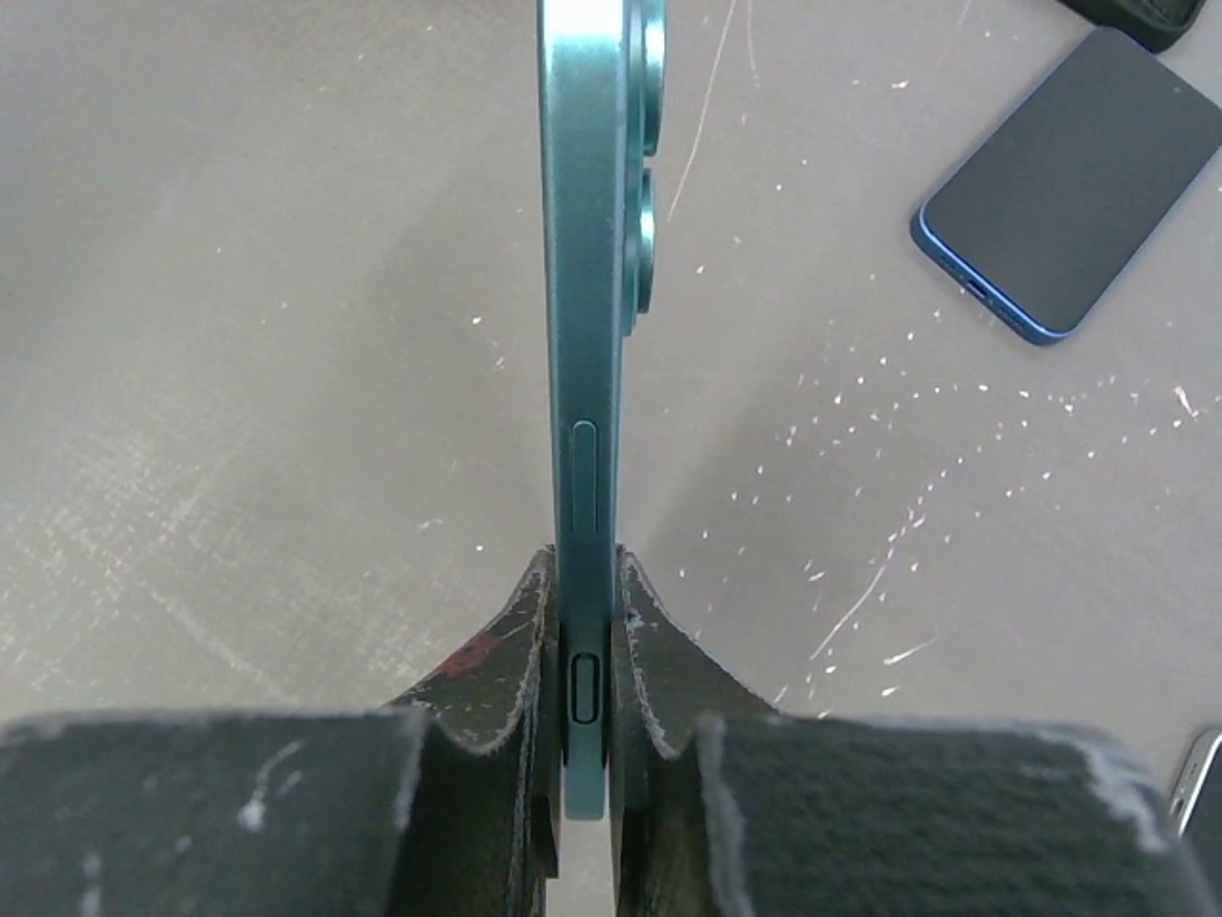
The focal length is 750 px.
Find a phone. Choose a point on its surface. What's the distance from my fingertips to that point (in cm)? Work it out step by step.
Where the fingertips would meet: at (592, 566), depth ≈ 14.9 cm
Phone: at (1051, 209), depth ≈ 28.0 cm
Ahead = object depth − fingertip depth = 28.0 − 14.9 = 13.1 cm
Right of the fingertips ≈ 17.0 cm
Down from the fingertips ≈ -11.7 cm
Distance = √(ahead² + right² + down²) = √(13.1² + 17.0² + (-11.7)²) = 24.4 cm
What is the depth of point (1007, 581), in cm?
24.0
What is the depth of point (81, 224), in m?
0.227
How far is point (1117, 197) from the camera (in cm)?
28.6
